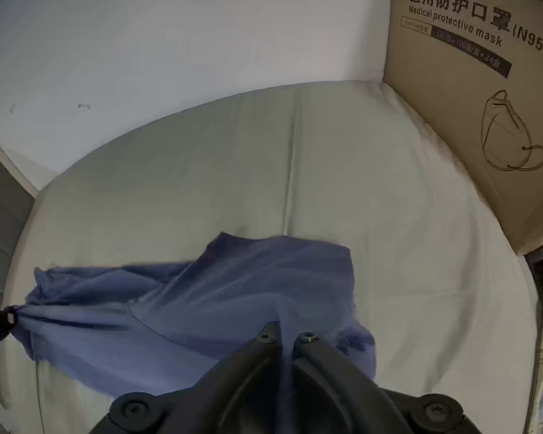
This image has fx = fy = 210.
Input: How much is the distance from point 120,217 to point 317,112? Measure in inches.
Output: About 17.1 inches.
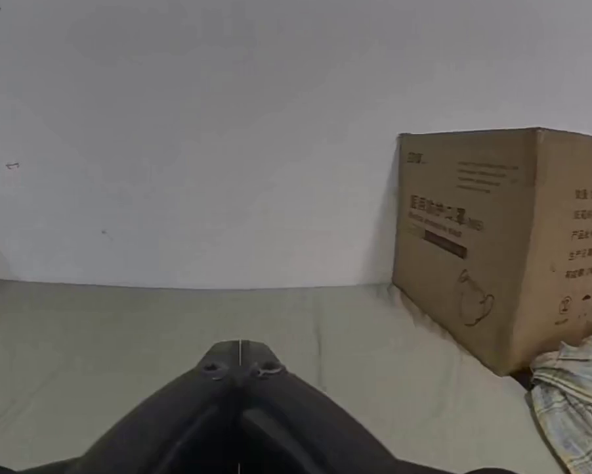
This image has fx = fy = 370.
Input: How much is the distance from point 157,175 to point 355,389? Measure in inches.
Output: About 31.0 inches.
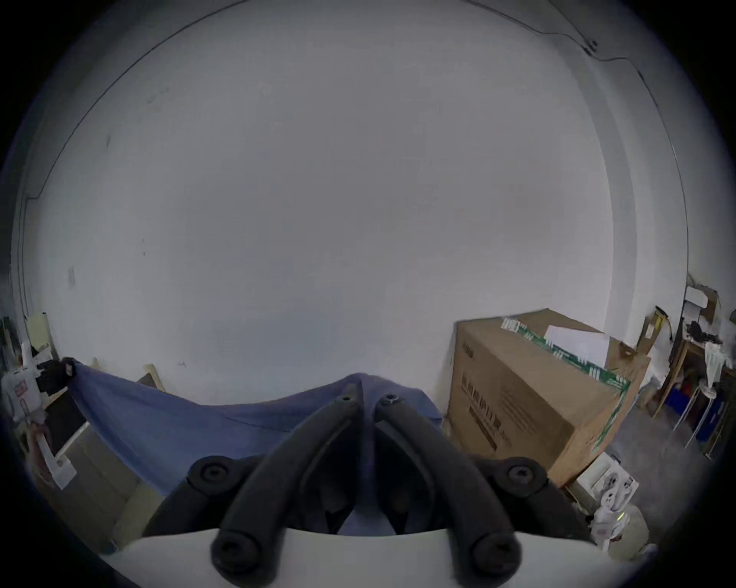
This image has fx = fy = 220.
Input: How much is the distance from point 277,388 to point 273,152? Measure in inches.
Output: About 36.0 inches.
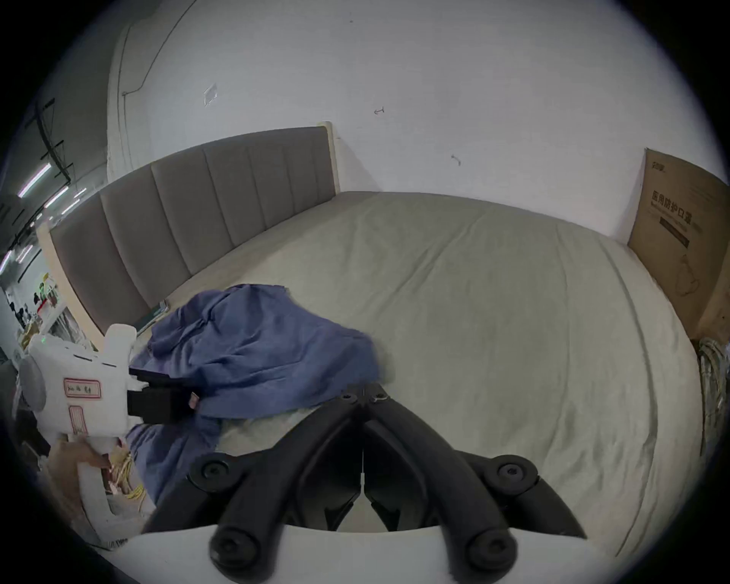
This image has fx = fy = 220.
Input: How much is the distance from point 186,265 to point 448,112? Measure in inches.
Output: About 41.8 inches.
